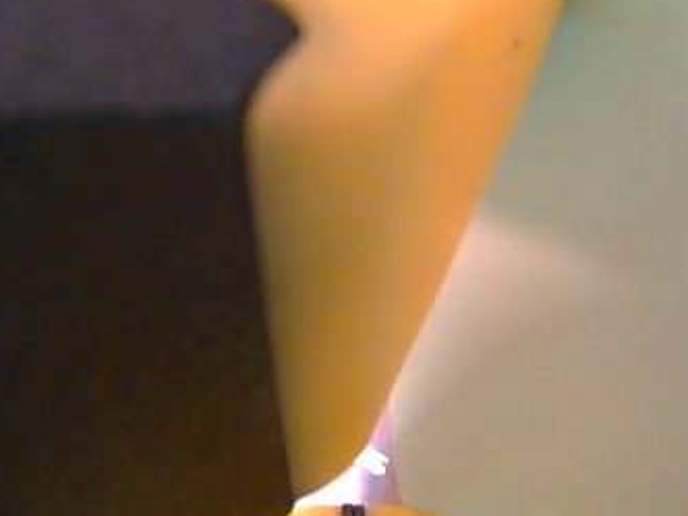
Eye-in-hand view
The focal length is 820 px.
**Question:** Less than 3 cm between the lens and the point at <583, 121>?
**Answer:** no

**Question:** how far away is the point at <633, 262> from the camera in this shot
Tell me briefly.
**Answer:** Somewhere near 6.1 cm.

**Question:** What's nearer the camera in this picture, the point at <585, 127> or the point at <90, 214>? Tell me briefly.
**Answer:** Closer: the point at <90, 214>

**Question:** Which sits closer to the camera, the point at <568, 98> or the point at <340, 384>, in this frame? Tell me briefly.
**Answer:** The closer one is the point at <340, 384>.

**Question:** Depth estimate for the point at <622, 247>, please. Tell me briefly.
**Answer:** That's 6.2 cm.

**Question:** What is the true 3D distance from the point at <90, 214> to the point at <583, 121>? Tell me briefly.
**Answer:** ~4.9 cm

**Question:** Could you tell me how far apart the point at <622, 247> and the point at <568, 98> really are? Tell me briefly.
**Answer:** Close to 1.2 cm.

